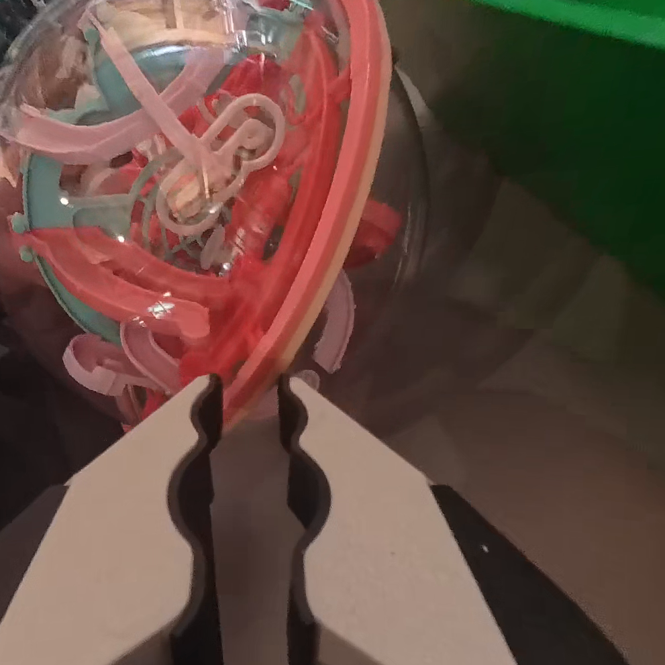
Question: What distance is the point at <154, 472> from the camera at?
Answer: 9.0 cm

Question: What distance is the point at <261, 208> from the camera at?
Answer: 14.6 cm

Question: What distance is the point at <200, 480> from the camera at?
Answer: 9.8 cm

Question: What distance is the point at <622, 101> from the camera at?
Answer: 11.0 cm

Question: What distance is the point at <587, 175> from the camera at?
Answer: 16.0 cm

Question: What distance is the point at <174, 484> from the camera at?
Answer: 8.8 cm

